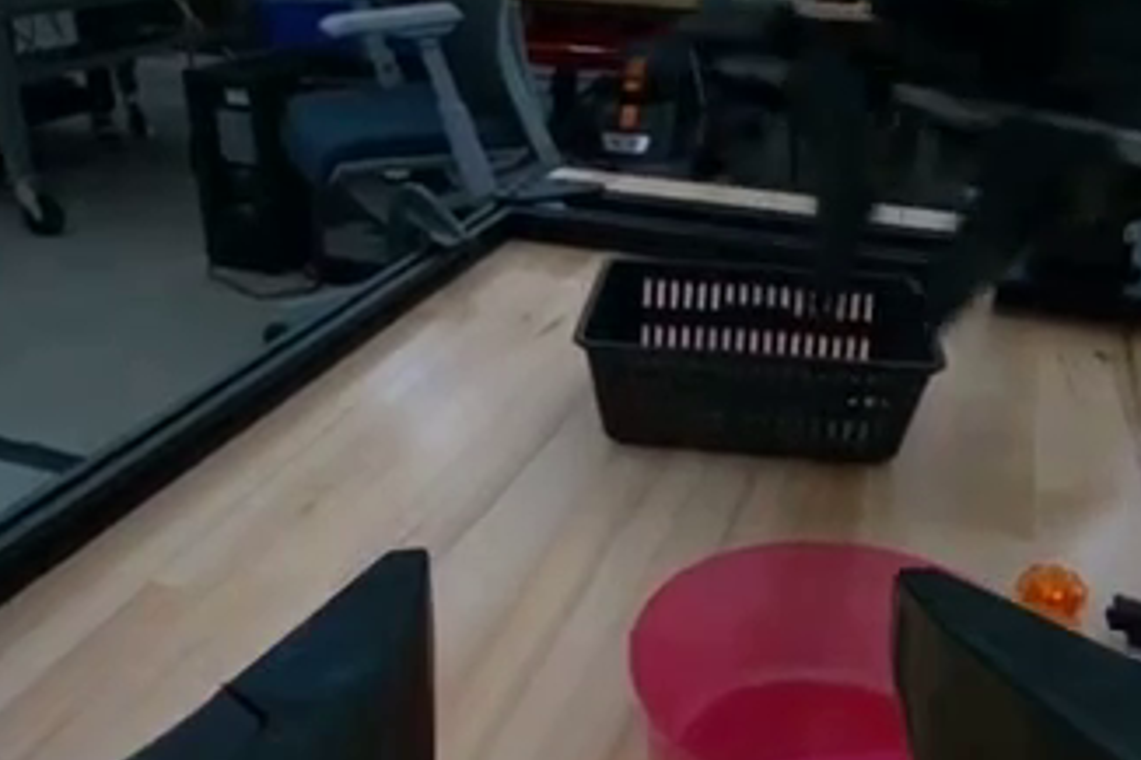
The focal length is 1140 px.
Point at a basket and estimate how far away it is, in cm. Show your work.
Pixel: (754, 362)
Edges: (581, 345), (930, 374)
Apparent span = √((930 - 581)² + (374 - 345)²) = 350 px
Actual span ≈ 14.5 cm
Depth = focal length · actual span / apparent span = 1140 · 14.5 / 350 = 47.2 cm
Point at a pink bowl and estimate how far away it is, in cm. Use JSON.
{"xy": [764, 628], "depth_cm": 36.2}
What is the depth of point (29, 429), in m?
2.145
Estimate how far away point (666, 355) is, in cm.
48.0
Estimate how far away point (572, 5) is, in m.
2.650
